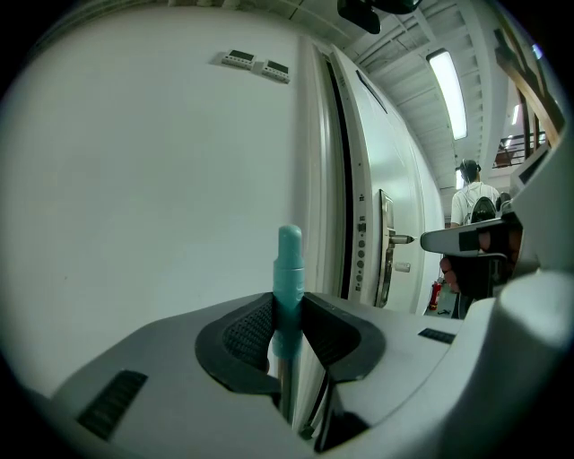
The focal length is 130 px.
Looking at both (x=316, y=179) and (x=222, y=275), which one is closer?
(x=222, y=275)

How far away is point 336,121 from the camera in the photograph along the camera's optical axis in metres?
0.35

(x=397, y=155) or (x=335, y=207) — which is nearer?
(x=335, y=207)

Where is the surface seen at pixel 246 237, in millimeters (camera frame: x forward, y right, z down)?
(231, -72, 16)

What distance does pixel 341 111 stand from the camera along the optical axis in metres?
0.38

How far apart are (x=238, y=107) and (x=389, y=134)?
0.68m

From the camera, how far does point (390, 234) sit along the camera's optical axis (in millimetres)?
312

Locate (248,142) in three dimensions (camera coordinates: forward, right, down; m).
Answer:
(0.237, -0.076, -0.171)

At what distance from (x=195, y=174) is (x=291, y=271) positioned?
22.2 cm

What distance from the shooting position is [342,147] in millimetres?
349

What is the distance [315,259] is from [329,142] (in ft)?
0.96

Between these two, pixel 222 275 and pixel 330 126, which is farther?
pixel 330 126

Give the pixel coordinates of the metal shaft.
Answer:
(285, 385)

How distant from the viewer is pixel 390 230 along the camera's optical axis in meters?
0.32

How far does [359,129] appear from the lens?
0.997ft

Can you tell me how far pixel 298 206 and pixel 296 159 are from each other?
4.36 inches

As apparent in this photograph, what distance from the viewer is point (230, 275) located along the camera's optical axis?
0.706 feet

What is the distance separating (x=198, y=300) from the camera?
18.8 cm

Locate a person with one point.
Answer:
[473,202]
